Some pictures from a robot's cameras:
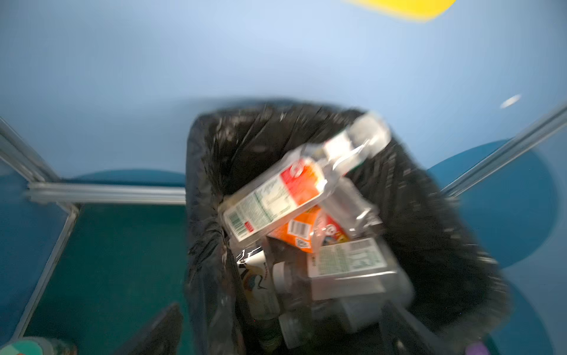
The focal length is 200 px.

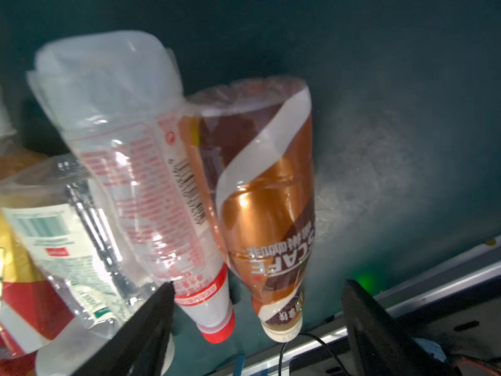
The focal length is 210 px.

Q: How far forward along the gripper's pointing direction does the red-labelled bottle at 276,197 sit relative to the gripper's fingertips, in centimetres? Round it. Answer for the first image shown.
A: 17
